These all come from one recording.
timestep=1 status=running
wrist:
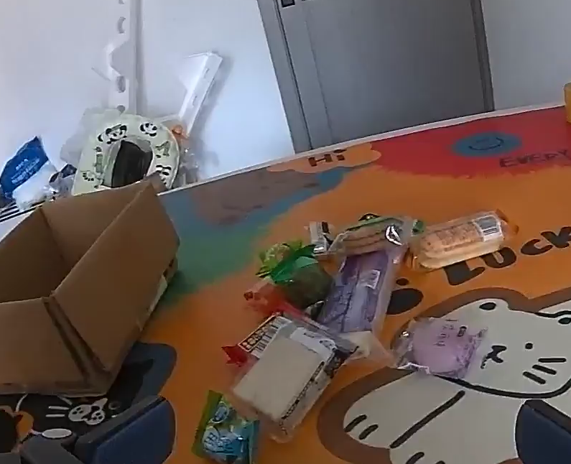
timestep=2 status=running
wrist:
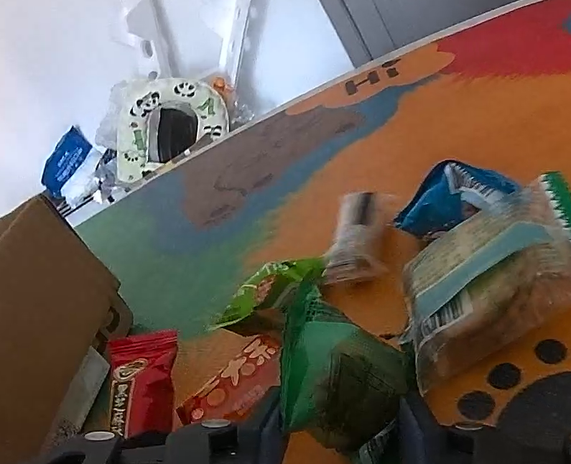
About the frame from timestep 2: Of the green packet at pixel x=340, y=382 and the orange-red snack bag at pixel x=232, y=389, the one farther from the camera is the orange-red snack bag.
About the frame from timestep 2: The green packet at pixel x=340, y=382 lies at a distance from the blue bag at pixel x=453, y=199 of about twelve centimetres.
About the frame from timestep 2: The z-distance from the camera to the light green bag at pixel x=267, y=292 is twenty-three centimetres.
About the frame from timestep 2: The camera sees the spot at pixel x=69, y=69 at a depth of one hundred ninety-four centimetres.
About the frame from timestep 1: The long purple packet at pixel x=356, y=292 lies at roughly forty centimetres from the camera.
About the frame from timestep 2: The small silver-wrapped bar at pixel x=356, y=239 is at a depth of twenty-four centimetres.
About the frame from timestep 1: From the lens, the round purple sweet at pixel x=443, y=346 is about thirty-three centimetres away.
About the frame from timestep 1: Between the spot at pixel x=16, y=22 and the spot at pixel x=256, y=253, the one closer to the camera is the spot at pixel x=256, y=253.
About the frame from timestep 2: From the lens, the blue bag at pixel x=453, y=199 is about twenty-two centimetres away.
